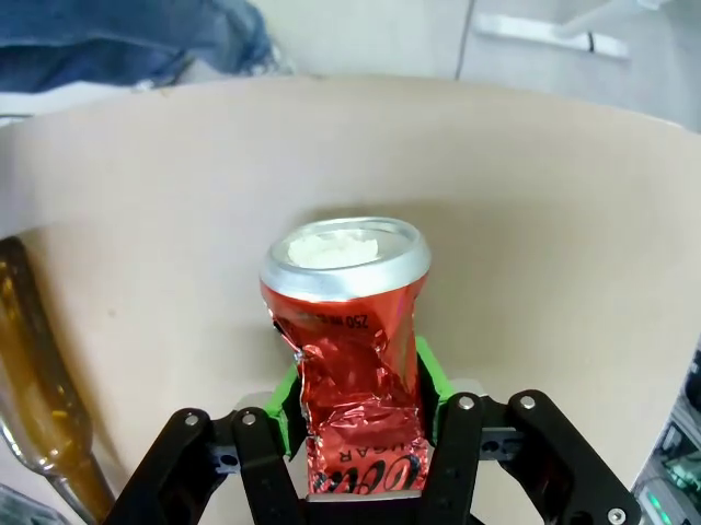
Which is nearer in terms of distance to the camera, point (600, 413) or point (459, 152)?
point (459, 152)

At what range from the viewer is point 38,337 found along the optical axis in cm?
15.4

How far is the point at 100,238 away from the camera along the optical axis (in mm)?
153

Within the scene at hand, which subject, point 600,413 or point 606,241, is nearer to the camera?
point 606,241

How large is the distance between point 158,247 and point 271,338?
61mm

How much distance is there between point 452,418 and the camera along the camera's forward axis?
0.10 metres

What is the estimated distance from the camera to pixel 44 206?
0.15m

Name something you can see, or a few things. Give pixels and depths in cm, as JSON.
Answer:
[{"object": "red can", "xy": [351, 362], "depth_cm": 11.4}]

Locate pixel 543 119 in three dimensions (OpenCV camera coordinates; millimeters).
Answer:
(74, -58, 134)

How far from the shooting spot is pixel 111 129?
13.9 cm

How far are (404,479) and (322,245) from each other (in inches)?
3.09

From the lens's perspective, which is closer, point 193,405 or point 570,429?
point 570,429

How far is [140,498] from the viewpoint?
0.07 metres

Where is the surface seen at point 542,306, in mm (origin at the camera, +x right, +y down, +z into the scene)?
(81, 15, 155)

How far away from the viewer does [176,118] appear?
0.14 meters

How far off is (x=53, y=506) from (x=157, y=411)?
21.0cm

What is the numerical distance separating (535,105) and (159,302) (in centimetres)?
17.4

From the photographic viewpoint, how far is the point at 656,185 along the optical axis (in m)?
0.14
